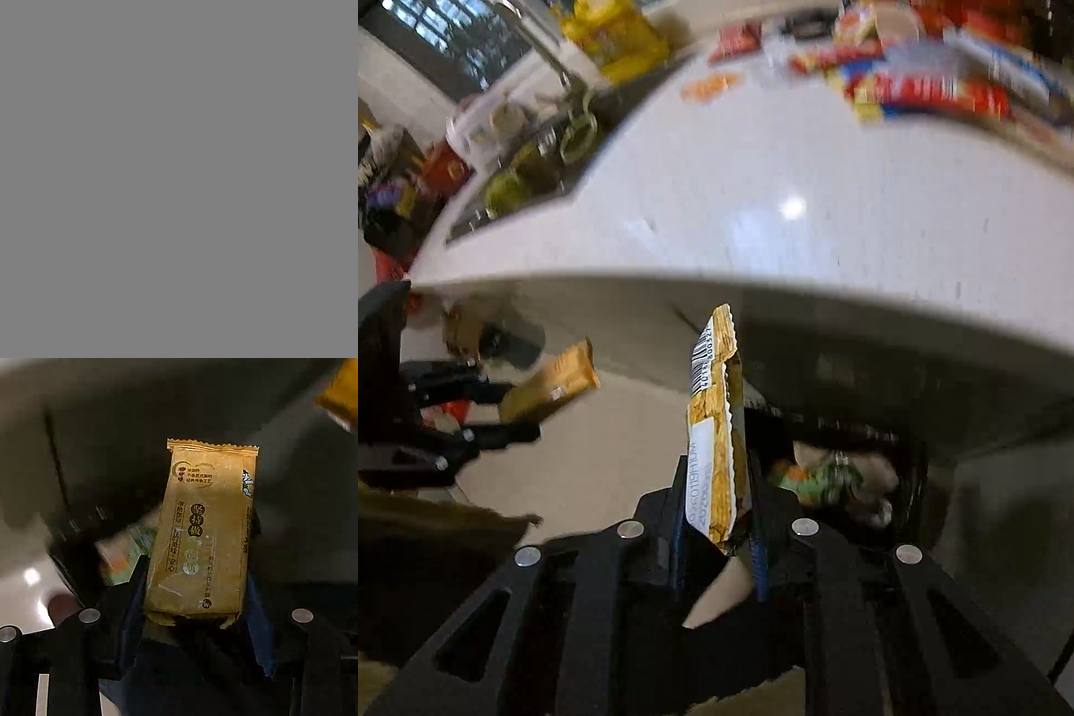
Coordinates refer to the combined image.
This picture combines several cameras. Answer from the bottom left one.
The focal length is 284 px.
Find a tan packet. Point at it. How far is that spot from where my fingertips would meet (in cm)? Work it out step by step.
Where the fingertips would meet: at (196, 569), depth ≈ 13.1 cm
Tan packet: at (202, 537), depth ≈ 10.8 cm
Forward = object depth - fingertip depth = 10.8 - 13.1 = -2.3 cm
Right of the fingertips ≈ 0.3 cm
Down from the fingertips ≈ -1.9 cm
Distance = √(forward² + right² + down²) = √((-2.3)² + 0.3² + (-1.9)²) = 3.0 cm
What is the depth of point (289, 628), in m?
0.072
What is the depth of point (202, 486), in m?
0.118
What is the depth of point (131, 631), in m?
0.076
